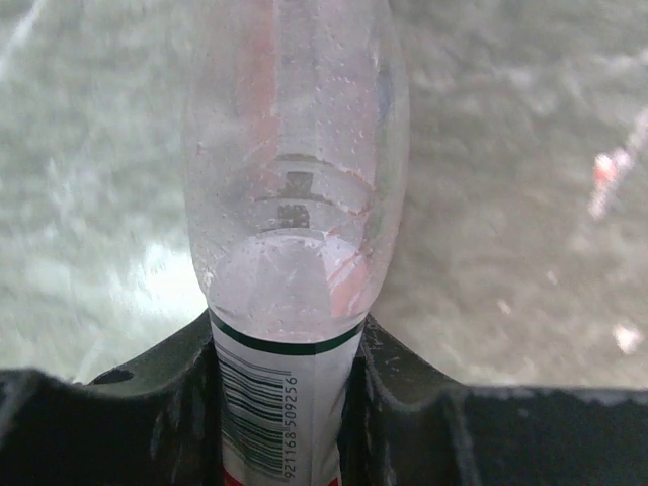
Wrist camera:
- What is the distance between the camera and pixel (x=97, y=360), in centimetres?
- Looking through the camera, pixel (x=97, y=360) is about 17.7cm away.
- What is the distance between the camera and pixel (x=201, y=339), in centimetres?
- Looking through the camera, pixel (x=201, y=339) is about 9.2cm away.
- What is the distance between the camera and pixel (x=368, y=20), in centimetres?
- Looking through the camera, pixel (x=368, y=20) is about 14.2cm away.
